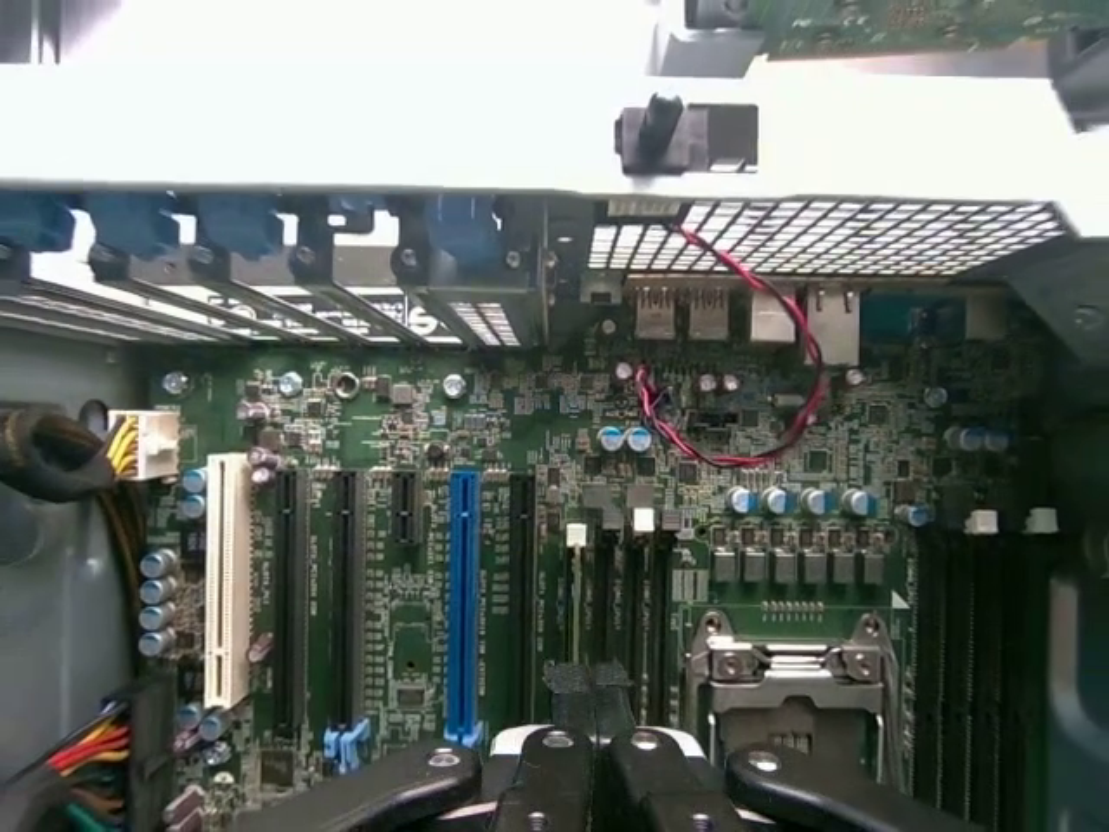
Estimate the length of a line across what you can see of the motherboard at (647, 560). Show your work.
Actual span ≈ 27.3 cm
Edge pixels: (145, 584), (922, 548)
Span in the image = √((922 − 145)² + (584 − 548)²) = 778 px
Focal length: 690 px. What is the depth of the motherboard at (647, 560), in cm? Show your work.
Depth = focal length × actual span ÷ span in the image = 690 × 27.3 ÷ 778 = 24.2 cm
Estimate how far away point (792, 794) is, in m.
0.08
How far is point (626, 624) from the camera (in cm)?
24.1
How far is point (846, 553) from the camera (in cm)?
23.9
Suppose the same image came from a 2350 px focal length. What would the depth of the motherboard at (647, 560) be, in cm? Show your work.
Depth = focal length × actual span ÷ span in the image = 2350 × 27.3 ÷ 778 = 82.5 cm
